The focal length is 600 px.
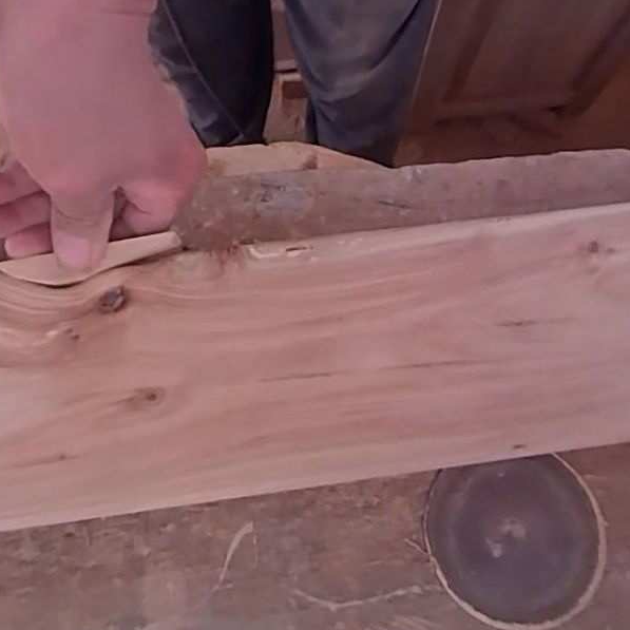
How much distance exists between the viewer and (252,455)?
0.27m

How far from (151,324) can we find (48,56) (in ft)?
0.40

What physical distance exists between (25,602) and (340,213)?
0.27 m

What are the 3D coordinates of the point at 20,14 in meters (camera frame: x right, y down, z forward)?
(-0.105, -0.107, 0.212)

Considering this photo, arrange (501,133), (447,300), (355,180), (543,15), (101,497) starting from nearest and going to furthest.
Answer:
(101,497), (447,300), (355,180), (543,15), (501,133)

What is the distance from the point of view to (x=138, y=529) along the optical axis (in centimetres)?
32.5

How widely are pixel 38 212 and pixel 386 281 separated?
170 mm

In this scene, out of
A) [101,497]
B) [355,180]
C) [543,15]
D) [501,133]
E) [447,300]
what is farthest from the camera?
[501,133]

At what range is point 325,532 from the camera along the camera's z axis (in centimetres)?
32.5

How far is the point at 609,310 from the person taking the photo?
0.30 m

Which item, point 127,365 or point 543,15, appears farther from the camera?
point 543,15

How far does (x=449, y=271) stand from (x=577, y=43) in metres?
0.90

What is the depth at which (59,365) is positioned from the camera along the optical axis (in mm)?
277

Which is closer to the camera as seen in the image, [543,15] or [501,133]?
[543,15]

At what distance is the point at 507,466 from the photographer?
1.086 ft

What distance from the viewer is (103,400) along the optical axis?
0.897 ft

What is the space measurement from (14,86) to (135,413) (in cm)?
14.2

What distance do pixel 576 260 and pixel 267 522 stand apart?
0.21m

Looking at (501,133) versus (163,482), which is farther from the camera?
(501,133)

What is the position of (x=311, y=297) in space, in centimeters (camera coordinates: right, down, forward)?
(-0.1, -0.9, 29.3)

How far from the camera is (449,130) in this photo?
1.28 metres

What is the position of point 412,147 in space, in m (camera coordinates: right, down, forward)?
(0.187, -0.323, 1.142)

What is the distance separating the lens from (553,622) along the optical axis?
12.36 inches
